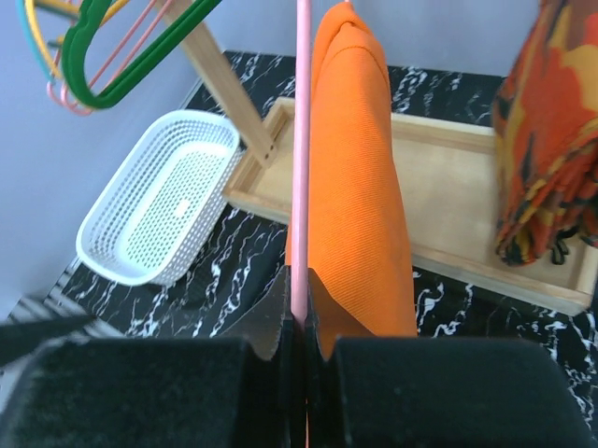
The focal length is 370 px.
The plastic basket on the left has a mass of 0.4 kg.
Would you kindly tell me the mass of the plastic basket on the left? The plastic basket has a mass of 0.4 kg.
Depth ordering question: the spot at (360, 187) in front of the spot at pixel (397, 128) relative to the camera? yes
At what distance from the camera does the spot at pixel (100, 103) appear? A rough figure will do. 0.37 meters
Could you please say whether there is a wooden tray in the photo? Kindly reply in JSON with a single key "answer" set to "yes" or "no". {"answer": "yes"}
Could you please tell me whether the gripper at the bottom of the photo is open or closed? Closed
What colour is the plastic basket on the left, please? White
